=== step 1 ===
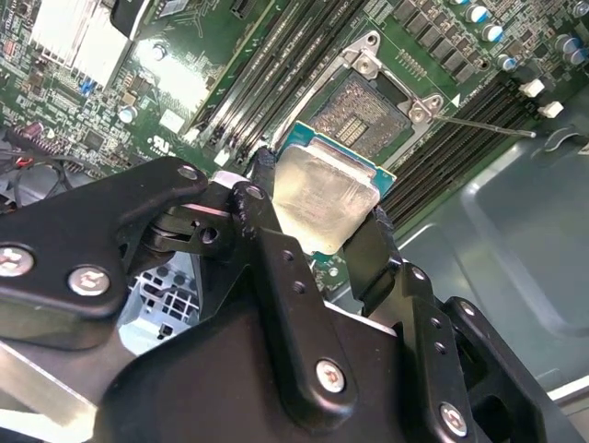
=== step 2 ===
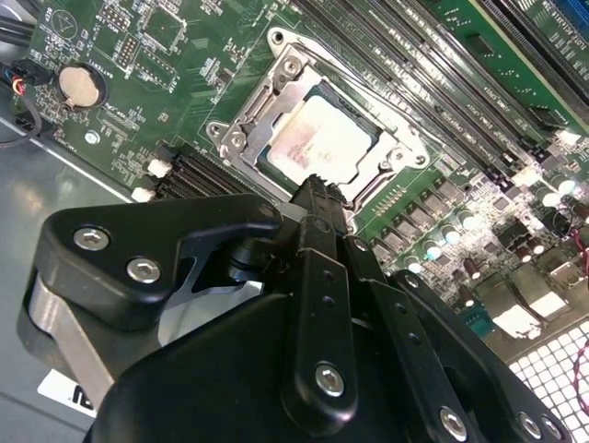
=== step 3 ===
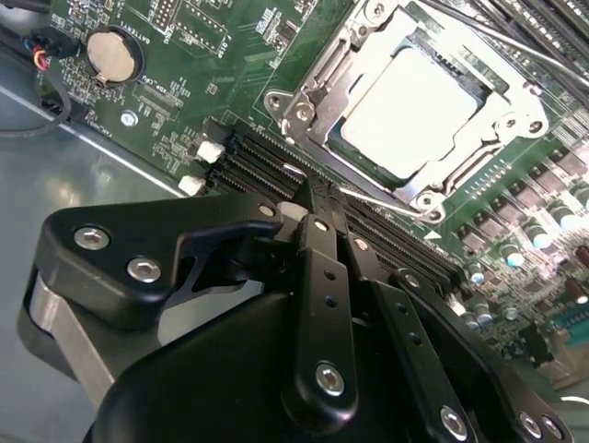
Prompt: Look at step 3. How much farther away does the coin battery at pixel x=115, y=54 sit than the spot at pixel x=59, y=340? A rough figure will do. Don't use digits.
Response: eight centimetres

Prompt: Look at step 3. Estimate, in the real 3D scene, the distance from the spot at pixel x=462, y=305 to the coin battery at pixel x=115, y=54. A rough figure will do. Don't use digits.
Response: twenty centimetres

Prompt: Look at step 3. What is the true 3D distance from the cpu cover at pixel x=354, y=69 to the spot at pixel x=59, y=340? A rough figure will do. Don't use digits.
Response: thirteen centimetres

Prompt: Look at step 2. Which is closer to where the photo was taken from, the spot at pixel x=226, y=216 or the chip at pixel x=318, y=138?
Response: the spot at pixel x=226, y=216

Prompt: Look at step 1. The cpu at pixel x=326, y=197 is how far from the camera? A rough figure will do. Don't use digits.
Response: fourteen centimetres

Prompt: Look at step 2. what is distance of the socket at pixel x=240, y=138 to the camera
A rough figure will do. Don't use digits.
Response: nineteen centimetres

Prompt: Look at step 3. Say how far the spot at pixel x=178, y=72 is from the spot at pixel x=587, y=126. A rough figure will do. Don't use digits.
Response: seventeen centimetres

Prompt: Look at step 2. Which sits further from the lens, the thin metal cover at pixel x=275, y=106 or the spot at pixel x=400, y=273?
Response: the thin metal cover at pixel x=275, y=106

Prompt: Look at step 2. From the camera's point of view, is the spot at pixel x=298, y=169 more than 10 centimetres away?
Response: yes

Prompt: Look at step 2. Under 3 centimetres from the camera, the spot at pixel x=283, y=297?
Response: no

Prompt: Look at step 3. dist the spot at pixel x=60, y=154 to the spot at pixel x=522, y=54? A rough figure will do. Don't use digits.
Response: nineteen centimetres

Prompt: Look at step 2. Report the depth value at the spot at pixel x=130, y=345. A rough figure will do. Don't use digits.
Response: seven centimetres

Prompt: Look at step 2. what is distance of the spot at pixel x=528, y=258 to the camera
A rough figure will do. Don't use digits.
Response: twenty centimetres

